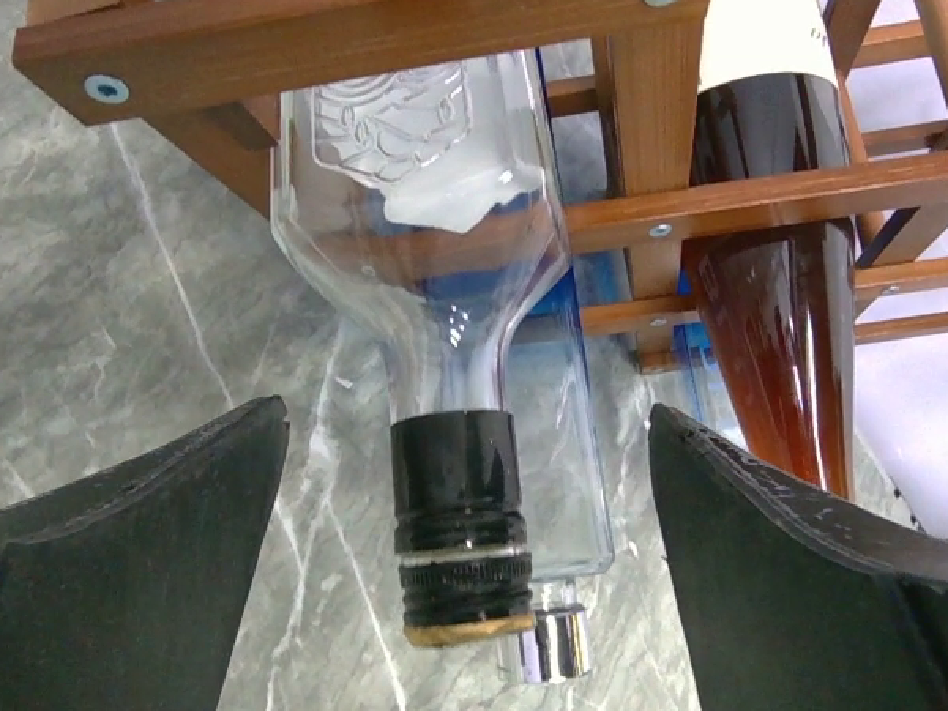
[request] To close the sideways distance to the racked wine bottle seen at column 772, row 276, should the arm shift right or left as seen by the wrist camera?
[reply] Right
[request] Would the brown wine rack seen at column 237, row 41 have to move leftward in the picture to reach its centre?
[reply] No
